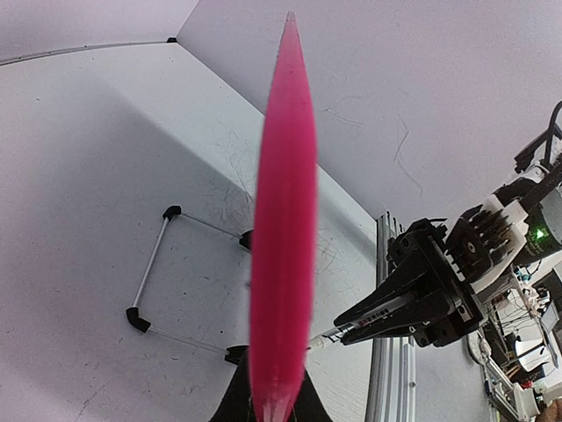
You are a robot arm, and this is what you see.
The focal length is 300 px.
Query: What lateral and vertical jog brings the TCP onto the line toward the pink blade?
Result: Right by 0.2 cm, then up by 5.5 cm.
Query: please estimate depth for the pink blade
Result: 5.9 cm.
